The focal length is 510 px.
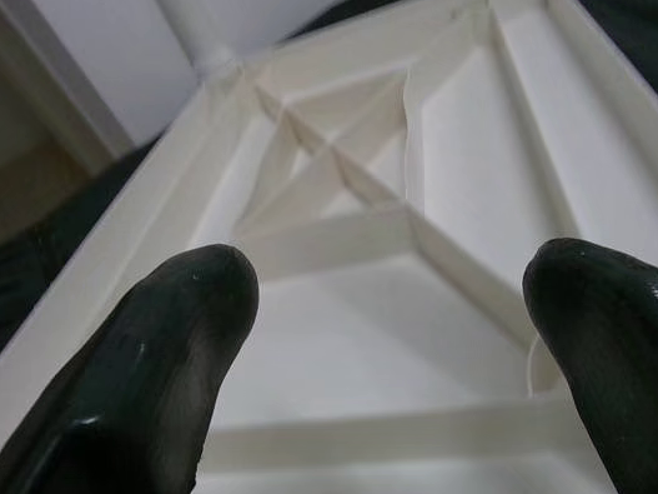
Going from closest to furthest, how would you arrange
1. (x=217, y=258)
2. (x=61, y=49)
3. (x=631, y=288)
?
(x=631, y=288) < (x=217, y=258) < (x=61, y=49)

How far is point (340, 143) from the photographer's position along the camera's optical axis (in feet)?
0.91

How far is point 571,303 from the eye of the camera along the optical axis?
84mm

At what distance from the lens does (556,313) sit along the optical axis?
90 mm

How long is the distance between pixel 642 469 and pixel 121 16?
1.815 feet

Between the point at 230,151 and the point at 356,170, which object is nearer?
the point at 356,170

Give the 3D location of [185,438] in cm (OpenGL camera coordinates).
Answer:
(-1.9, -2.6, -7.0)

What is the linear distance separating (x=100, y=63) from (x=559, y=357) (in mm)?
527

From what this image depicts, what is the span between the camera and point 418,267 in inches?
7.97

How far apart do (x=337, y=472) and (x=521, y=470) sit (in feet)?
0.17

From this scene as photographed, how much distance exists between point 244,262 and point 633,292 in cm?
6.7

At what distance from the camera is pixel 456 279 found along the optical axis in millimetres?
187

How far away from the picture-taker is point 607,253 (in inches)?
3.12

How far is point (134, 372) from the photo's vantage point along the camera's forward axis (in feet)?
0.20

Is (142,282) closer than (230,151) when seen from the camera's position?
Yes

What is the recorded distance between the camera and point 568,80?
0.24m

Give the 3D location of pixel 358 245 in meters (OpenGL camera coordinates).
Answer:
(0.013, 0.001, -0.219)

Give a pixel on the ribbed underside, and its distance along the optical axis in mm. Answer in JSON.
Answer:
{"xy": [357, 239], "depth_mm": 219}
